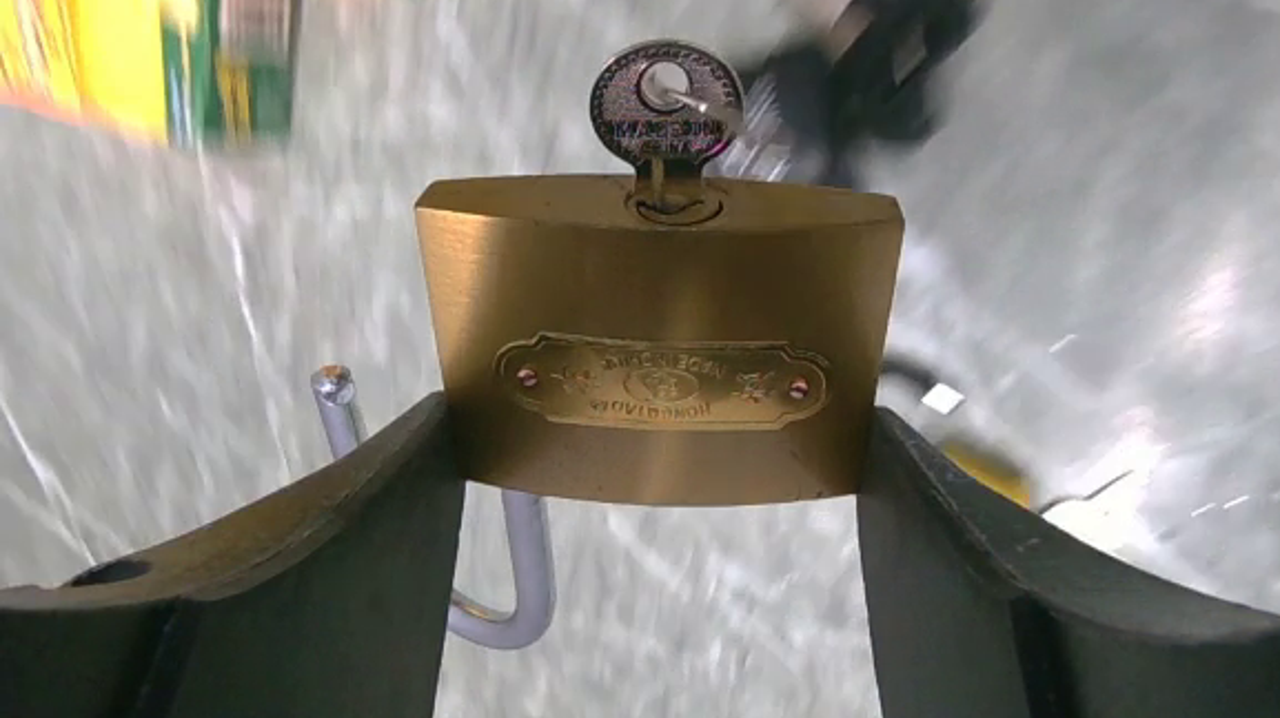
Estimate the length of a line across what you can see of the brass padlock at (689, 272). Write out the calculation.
Actual size ≈ 6.8 cm
Opposite edges: (427, 272), (895, 272)
Size in the image = 895 - 427 = 468 px
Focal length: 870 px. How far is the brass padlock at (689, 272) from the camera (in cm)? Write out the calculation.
Distance = focal length × actual size / size in the image = 870 × 6.8 / 468 = 12.6 cm
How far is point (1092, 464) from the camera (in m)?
0.310
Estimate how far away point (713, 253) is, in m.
0.117
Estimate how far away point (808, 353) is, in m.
0.126
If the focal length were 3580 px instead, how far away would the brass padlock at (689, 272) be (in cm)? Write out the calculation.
Distance = focal length × actual size / size in the image = 3580 × 6.8 / 468 = 52.0 cm
